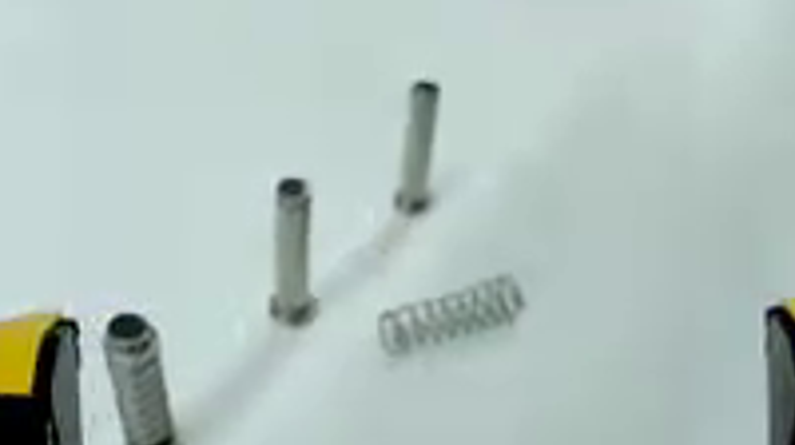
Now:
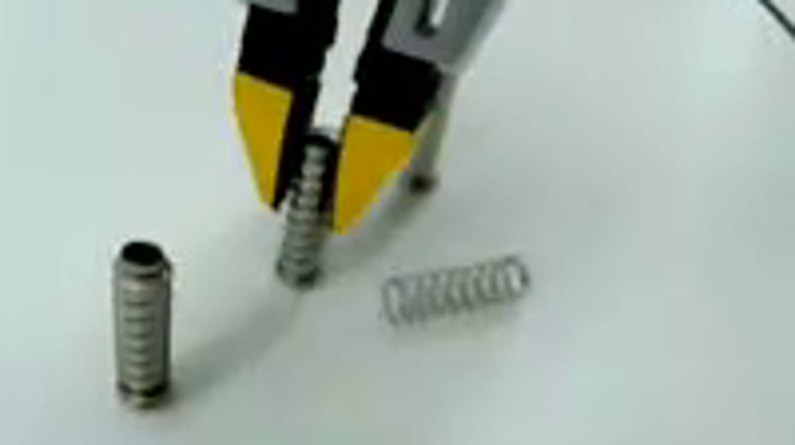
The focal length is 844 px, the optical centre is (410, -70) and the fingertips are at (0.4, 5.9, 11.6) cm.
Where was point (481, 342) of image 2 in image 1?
[479, 369]
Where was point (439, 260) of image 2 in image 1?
[432, 286]
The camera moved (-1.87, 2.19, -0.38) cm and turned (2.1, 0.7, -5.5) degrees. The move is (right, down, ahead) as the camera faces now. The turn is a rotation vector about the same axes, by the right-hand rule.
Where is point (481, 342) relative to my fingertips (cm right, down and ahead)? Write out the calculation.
Match in image 1: (479, 369)
Lens distortion: too large to triangulate
Estimated depth ≈ 26.4 cm
Right of the camera ≈ 2.4 cm
Down from the camera ≈ 14.2 cm
From the fingertips = (right, down, depth) - fingertips = (2.4, 14.2, 26.4) - (0.4, 5.9, 11.6) = (2.0, 8.3, 14.8) cm
Between the fingers? no
